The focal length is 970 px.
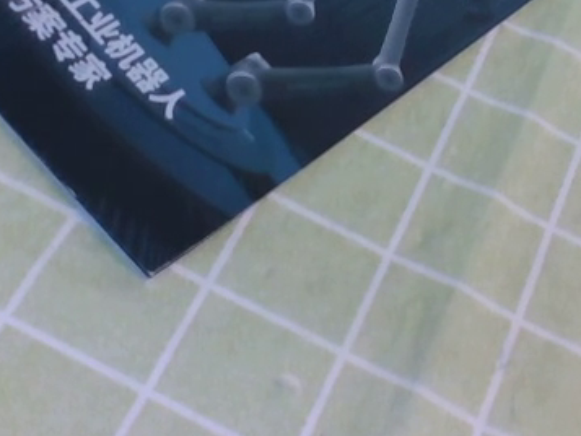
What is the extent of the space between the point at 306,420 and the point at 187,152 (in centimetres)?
9.8

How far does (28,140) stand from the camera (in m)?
0.321

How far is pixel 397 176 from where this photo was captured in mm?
344

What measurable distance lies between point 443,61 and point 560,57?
50 mm

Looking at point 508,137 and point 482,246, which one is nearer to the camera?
point 482,246

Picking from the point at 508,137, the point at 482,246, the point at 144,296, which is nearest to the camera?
the point at 144,296

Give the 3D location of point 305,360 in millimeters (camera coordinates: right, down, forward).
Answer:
(5, 44, 306)

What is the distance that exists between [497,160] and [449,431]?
0.341 feet

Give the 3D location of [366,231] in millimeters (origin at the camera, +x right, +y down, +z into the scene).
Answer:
(26, 5, 331)

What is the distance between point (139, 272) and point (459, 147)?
12.7 cm

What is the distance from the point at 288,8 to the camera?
366 mm

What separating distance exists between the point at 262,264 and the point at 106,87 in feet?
0.273

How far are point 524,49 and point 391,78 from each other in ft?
0.199

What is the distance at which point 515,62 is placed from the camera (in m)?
0.378

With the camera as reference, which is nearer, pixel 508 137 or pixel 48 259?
pixel 48 259

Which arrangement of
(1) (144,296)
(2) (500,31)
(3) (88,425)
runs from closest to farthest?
(3) (88,425) < (1) (144,296) < (2) (500,31)

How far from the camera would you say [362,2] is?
0.374 metres

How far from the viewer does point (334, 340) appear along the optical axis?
311 mm

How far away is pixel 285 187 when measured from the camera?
333 millimetres

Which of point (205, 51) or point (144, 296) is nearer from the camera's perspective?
point (144, 296)

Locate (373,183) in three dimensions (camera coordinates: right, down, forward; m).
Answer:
(0.029, -0.012, 0.341)

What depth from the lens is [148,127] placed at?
33.1cm

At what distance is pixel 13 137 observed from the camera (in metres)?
0.321
